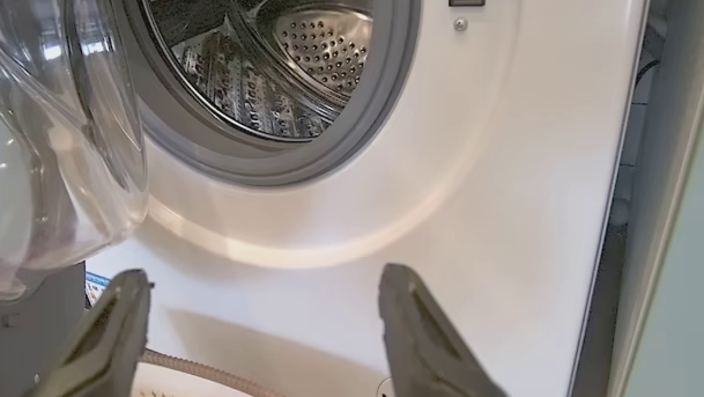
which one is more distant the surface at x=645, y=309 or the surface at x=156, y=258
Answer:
The surface at x=156, y=258, by depth.
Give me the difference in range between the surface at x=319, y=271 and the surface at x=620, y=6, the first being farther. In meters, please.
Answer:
About 0.201 m further away.
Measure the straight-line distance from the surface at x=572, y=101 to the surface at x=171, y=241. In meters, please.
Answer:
About 0.417 m apart.
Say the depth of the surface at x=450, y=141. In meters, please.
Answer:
Looks like 0.429 m.
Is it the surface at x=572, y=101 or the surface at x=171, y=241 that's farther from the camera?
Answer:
Looks like the surface at x=171, y=241.
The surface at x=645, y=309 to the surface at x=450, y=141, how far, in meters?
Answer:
It's about 0.179 m.
